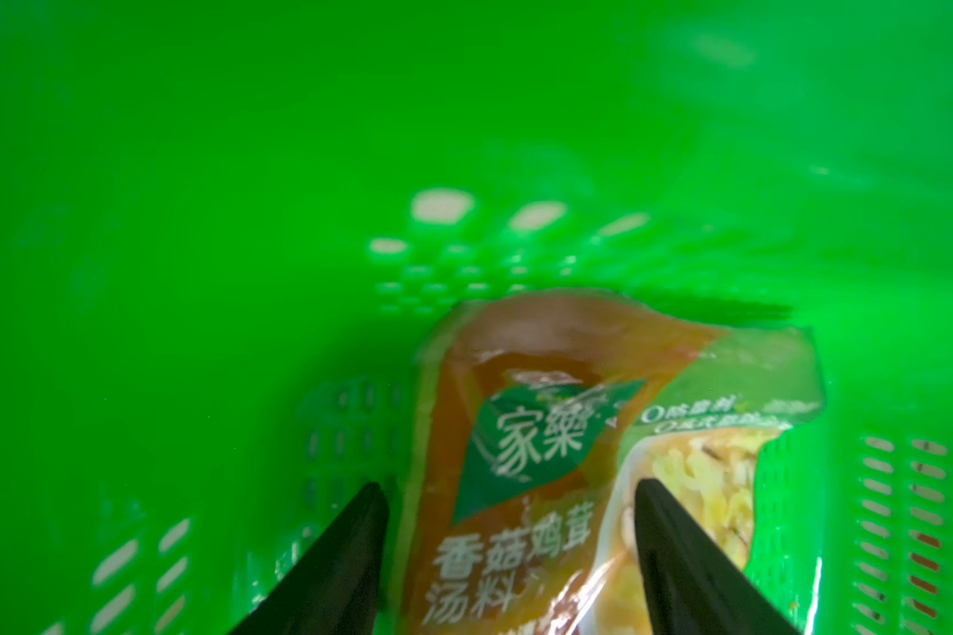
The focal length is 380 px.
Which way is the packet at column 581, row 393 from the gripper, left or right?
right
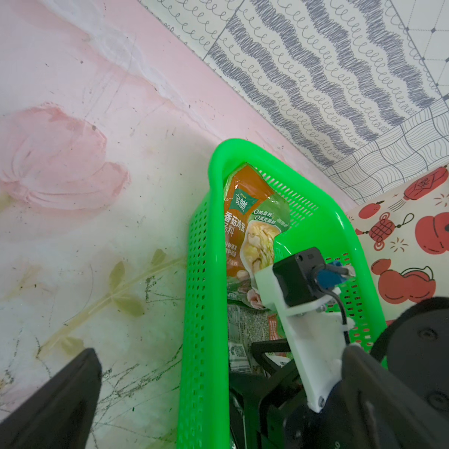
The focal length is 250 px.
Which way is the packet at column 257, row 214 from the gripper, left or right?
right
